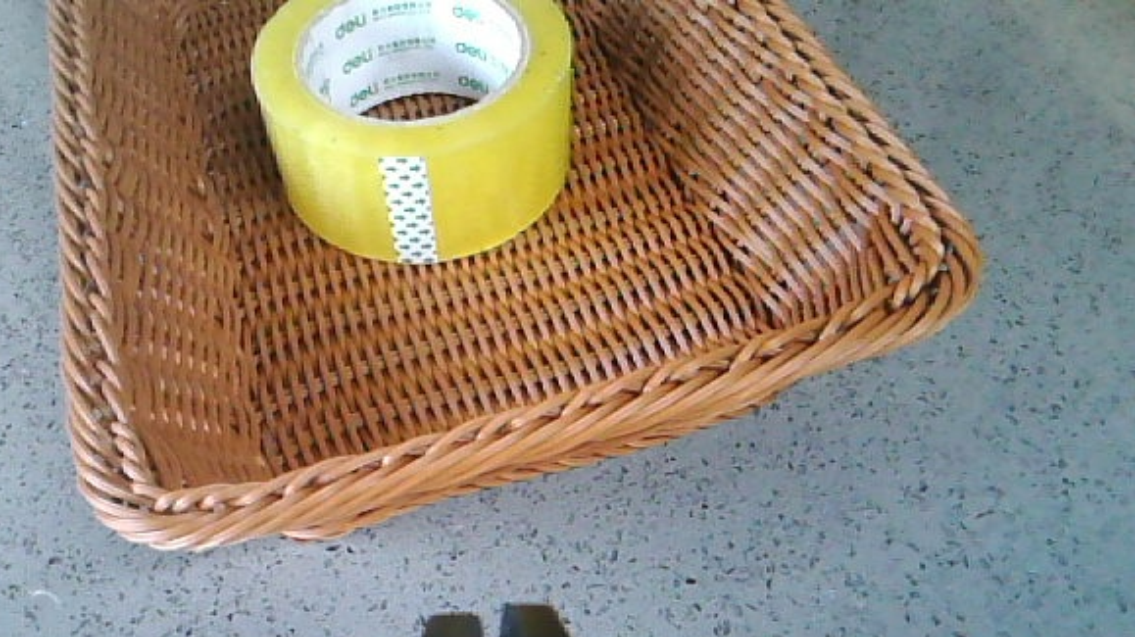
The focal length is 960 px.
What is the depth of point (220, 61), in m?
0.413
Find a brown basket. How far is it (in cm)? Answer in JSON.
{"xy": [743, 240], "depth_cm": 32.9}
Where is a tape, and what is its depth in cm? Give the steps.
Pixel: (444, 187)
Opposite edges: (267, 131), (569, 131)
Size in the image = 569 - 267 = 302 px
Physical size ≈ 10.2 cm
Distance = focal length * physical size / size in the image = 960 * 10.2 / 302 = 32.4 cm
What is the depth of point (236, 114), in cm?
39.4
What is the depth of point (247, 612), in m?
0.283
